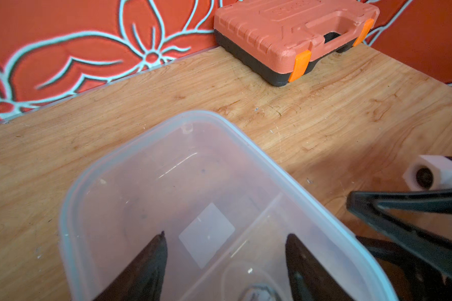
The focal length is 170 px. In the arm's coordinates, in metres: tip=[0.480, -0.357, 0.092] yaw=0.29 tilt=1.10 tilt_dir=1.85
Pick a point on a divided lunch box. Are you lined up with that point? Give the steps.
Divided lunch box: at (189, 181)
Spot straight below the gripper: (222, 256)
Gap right in the image ≈ -0.038 m
Gap up in the image ≈ 0.069 m
Image right, in the arm's axes = (cos(yaw), sin(yaw)) = (cos(0.29), sin(0.29)) = (0.958, 0.286)
Image up, in the arm's axes = (-sin(yaw), cos(yaw)) = (-0.286, 0.958)
Move = gap right × image right + gap up × image up = -0.038 × (0.958, 0.286) + 0.069 × (-0.286, 0.958) = (-0.056, 0.055) m
Target = tip + move = (0.480, -0.357) + (-0.056, 0.055) = (0.424, -0.302) m
Length of the move = √((-0.056)² + 0.055²) = 0.078 m
Lined up (within 0.02 m)? 0.078 ≥ 0.02, so no
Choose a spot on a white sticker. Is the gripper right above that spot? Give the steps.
White sticker: at (209, 230)
Spot straight below the gripper: (222, 256)
Gap right in the image ≈ -0.013 m
Gap up in the image ≈ 0.022 m
Image right, in the arm's axes = (cos(yaw), sin(yaw)) = (cos(0.29), sin(0.29)) = (0.958, 0.286)
Image up, in the arm's axes = (-sin(yaw), cos(yaw)) = (-0.286, 0.958)
Move = gap right × image right + gap up × image up = -0.013 × (0.958, 0.286) + 0.022 × (-0.286, 0.958) = (-0.019, 0.017) m
Target = tip + move = (0.480, -0.357) + (-0.019, 0.017) = (0.461, -0.340) m
Length of the move = √((-0.019)² + 0.017²) = 0.025 m
Lined up (within 0.02 m)? 0.025 ≥ 0.02, so no
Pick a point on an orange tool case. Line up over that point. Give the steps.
Orange tool case: at (279, 35)
Spot straight below the gripper: (222, 256)
Gap right in the image ≈ 0.086 m
Gap up in the image ≈ 0.269 m
Image right, in the arm's axes = (cos(yaw), sin(yaw)) = (cos(0.29), sin(0.29)) = (0.958, 0.286)
Image up, in the arm's axes = (-sin(yaw), cos(yaw)) = (-0.286, 0.958)
Move = gap right × image right + gap up × image up = 0.086 × (0.958, 0.286) + 0.269 × (-0.286, 0.958) = (0.005, 0.282) m
Target = tip + move = (0.480, -0.357) + (0.005, 0.282) = (0.485, -0.075) m
Length of the move = √(0.005² + 0.282²) = 0.282 m
Lined up to begin with (within 0.02 m)? 0.282 ≥ 0.02, so no
